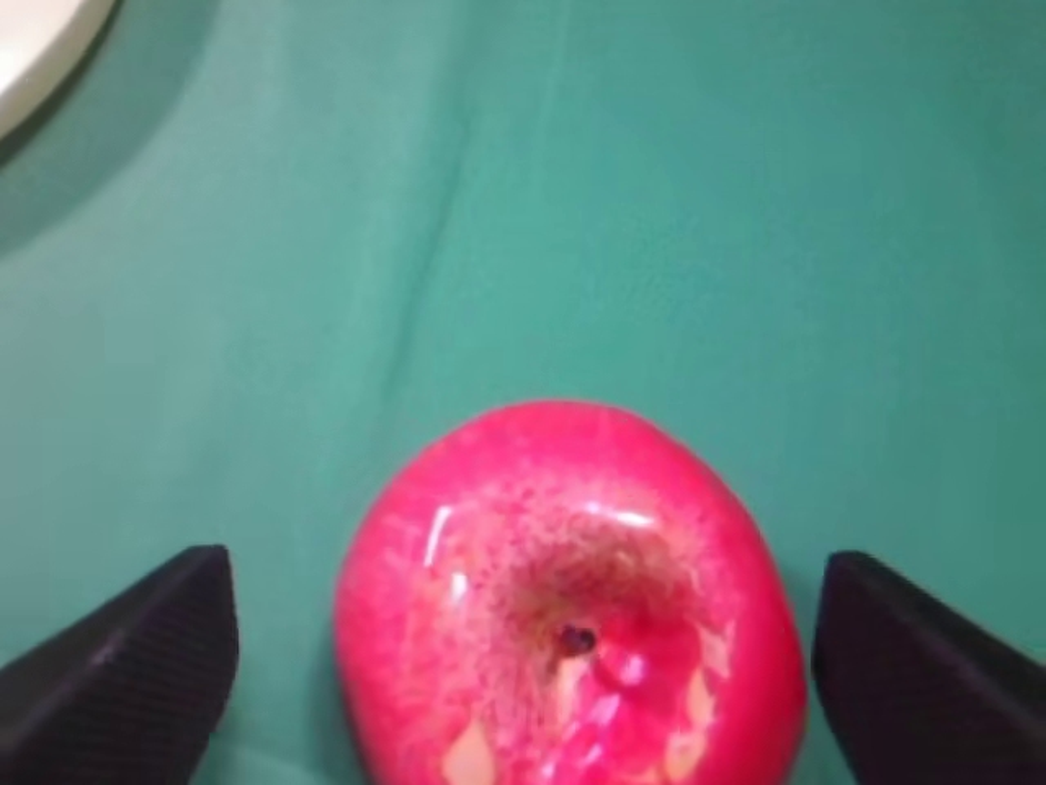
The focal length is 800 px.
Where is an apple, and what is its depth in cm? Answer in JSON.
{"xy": [561, 605], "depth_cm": 11.2}
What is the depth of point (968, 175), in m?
0.198
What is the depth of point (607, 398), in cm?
18.9
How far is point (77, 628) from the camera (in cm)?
9.3
